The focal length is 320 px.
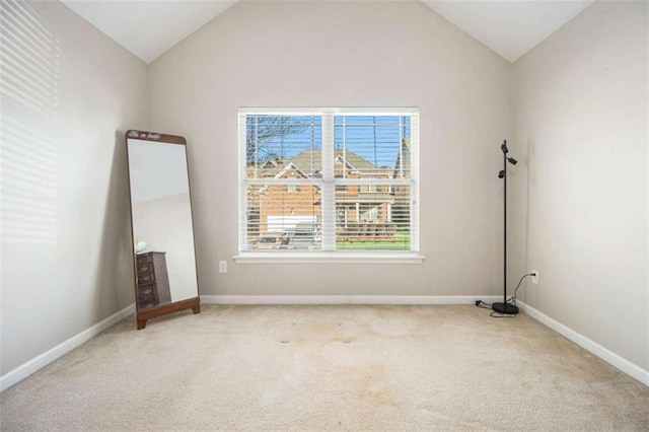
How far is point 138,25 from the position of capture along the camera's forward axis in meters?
2.65

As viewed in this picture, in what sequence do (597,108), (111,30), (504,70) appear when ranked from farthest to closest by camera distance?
(504,70) > (111,30) > (597,108)

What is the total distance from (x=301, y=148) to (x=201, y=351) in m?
1.98

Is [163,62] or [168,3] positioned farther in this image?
[163,62]

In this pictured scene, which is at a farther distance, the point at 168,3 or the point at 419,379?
the point at 168,3

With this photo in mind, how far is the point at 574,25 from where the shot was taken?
233 centimetres

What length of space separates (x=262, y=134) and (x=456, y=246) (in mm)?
2196

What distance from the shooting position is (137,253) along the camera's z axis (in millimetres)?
2615

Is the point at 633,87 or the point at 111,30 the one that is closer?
the point at 633,87

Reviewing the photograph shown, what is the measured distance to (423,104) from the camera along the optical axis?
10.1ft

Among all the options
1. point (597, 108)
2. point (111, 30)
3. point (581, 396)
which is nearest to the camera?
point (581, 396)

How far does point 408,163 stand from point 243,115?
168cm

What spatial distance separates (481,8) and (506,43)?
0.41 meters

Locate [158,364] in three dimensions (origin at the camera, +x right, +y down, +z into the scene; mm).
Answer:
(-1016, 910, 1980)

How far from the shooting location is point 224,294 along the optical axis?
3.17m

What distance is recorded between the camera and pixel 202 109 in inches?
122

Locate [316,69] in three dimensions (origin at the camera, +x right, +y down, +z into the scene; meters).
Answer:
(-0.07, -1.40, 3.09)

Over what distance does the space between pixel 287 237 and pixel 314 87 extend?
1483 mm

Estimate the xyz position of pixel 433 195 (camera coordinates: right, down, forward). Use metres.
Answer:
(1.05, -0.20, 3.11)

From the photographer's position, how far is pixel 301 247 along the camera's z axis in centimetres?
325

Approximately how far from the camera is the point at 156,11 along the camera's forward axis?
103 inches

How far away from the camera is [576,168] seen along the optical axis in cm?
231

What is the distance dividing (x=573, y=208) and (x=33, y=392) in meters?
3.52
